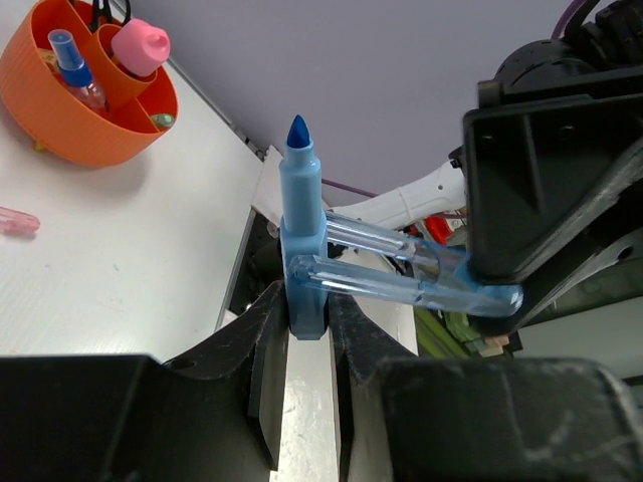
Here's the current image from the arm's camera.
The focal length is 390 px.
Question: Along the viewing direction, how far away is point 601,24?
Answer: 21.2 cm

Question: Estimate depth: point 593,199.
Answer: 13.0 cm

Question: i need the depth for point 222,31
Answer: 63.9 cm

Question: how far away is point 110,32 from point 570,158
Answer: 40.8 cm

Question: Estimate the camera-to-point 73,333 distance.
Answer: 35.1 cm

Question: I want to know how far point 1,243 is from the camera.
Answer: 33.0 cm

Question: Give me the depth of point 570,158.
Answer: 14.5 cm

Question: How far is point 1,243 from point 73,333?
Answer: 9.7 cm

